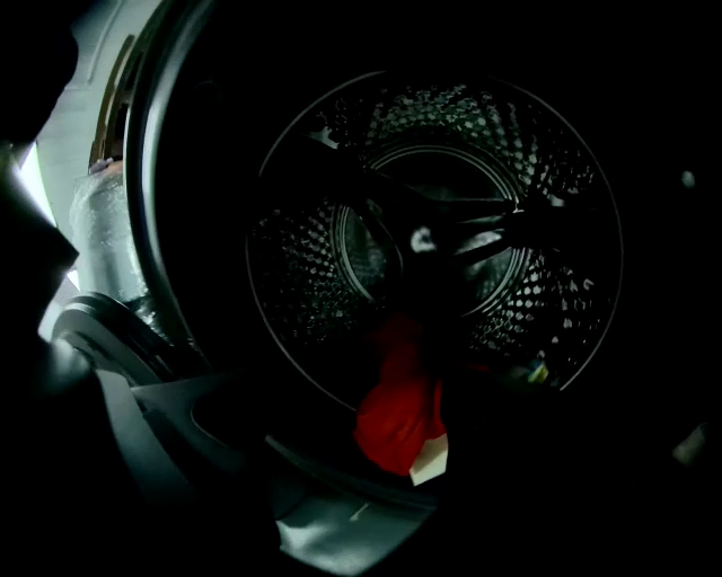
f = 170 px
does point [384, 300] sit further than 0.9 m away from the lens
no

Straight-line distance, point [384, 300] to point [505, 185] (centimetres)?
The Euclidean distance from point [384, 300] to point [505, 185] measures 46.9 cm.

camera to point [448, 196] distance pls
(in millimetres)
Looking through the camera, point [448, 196] is about 357 mm away.

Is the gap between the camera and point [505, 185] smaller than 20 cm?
no

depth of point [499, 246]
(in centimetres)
Point [499, 246] appears at a camera distance of 35.8 cm.

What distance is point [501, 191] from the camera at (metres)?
In this image, the depth of point [501, 191] is roughly 0.309 m.

